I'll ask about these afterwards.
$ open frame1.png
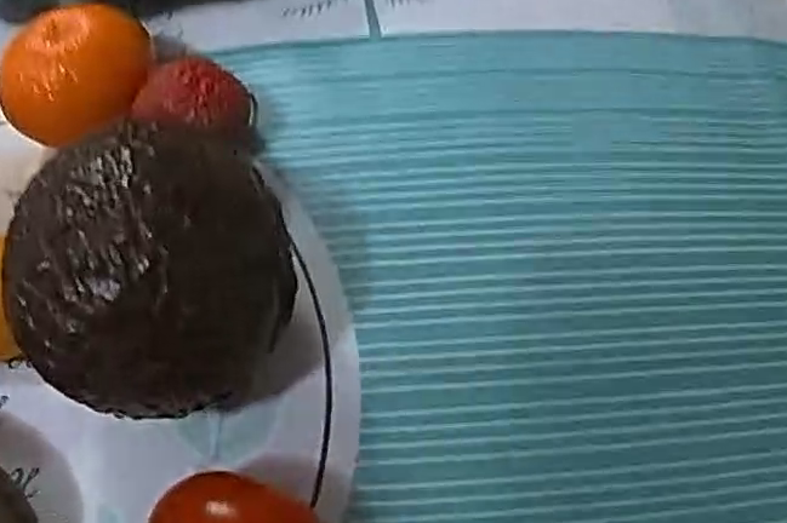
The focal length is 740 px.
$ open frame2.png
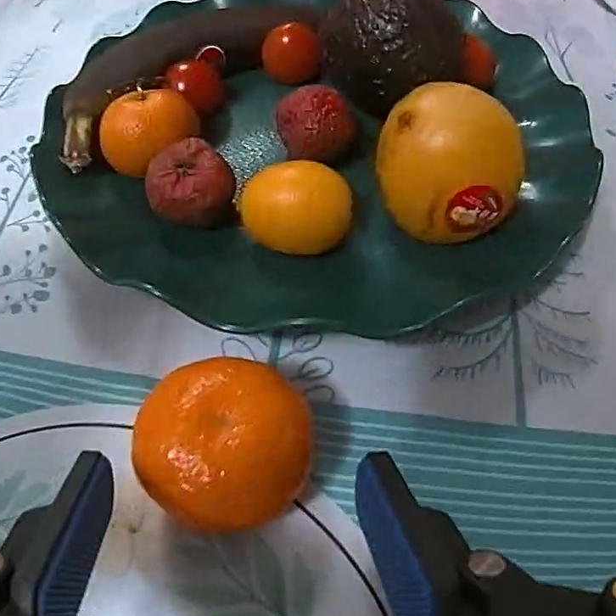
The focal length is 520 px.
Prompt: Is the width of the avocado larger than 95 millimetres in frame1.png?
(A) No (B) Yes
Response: A

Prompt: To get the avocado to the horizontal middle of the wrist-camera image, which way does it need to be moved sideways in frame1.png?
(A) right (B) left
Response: A

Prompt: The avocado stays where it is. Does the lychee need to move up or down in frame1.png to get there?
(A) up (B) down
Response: B

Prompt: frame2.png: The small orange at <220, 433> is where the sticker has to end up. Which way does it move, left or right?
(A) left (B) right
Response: A

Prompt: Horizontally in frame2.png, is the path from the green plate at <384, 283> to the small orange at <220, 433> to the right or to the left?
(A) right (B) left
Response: B

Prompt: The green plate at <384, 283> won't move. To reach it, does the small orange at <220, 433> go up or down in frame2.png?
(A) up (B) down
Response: A

